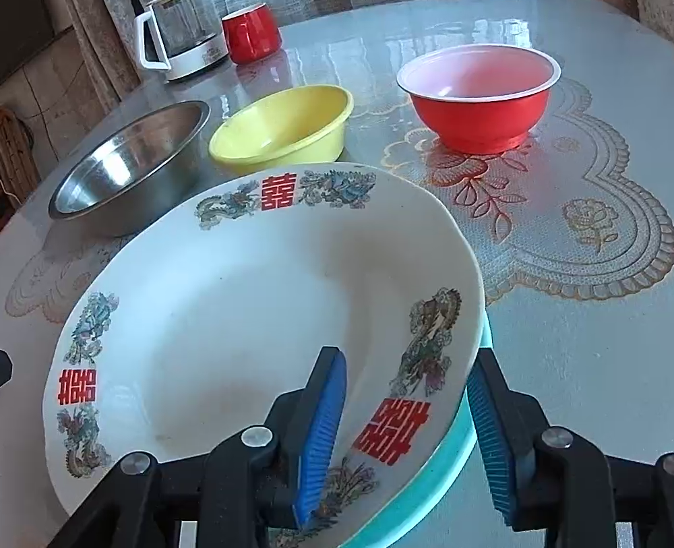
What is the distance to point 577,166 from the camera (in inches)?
9.54

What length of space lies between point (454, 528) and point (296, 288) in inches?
5.12

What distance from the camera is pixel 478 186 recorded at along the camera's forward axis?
0.254m

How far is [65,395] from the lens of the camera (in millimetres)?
160

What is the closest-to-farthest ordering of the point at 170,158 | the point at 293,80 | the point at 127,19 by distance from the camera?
1. the point at 170,158
2. the point at 293,80
3. the point at 127,19

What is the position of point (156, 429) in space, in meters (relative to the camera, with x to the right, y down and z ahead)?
(-0.084, 0.070, 0.168)

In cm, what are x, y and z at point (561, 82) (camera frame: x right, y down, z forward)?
(21.4, -18.7, 32.8)

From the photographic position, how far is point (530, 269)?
19.8 centimetres

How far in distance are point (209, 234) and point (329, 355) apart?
0.140 meters

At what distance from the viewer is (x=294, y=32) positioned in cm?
70.1

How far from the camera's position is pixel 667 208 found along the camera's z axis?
194 mm

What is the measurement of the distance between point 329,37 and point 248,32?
13.9 centimetres

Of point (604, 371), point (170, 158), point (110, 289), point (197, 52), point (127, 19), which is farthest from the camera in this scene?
point (127, 19)

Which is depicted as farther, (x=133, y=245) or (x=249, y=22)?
(x=249, y=22)

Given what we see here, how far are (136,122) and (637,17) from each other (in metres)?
1.044

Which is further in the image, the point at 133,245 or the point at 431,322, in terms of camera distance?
the point at 133,245

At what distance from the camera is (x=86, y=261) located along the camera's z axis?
0.330m

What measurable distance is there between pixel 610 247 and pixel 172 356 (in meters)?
0.239

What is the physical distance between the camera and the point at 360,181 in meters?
0.199

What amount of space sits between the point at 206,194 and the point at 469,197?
0.161 metres

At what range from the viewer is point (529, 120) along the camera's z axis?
0.240 meters

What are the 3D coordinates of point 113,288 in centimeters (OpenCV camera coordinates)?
(-12.4, 1.0, 20.5)
